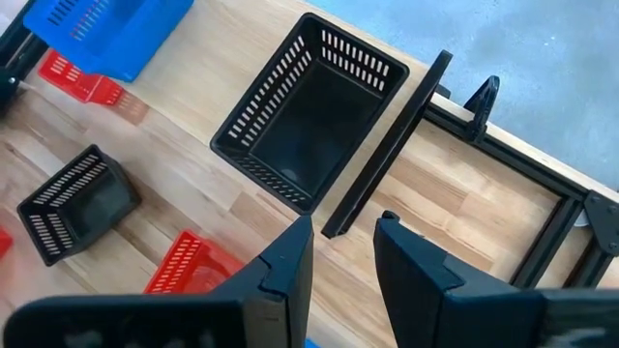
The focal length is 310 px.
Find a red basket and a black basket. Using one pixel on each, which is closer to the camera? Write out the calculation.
Red basket: pixel (93, 88), depth ≈ 49.9 cm
Black basket: pixel (291, 134), depth ≈ 32.3 cm
Compare the depths: 32.3 < 49.9
Closer: black basket
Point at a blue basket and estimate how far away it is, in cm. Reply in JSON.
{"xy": [103, 37], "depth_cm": 37.6}
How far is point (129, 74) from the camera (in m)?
0.35
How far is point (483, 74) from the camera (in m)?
1.26
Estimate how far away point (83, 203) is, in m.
0.51
